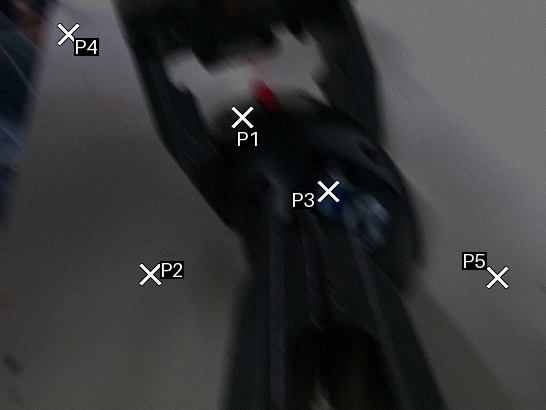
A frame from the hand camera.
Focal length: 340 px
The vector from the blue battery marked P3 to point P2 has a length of 64 mm.
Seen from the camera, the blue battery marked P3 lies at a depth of 103 mm.
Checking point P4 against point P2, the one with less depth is point P2.
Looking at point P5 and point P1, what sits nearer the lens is point P5.
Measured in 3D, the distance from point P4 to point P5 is 275 mm.
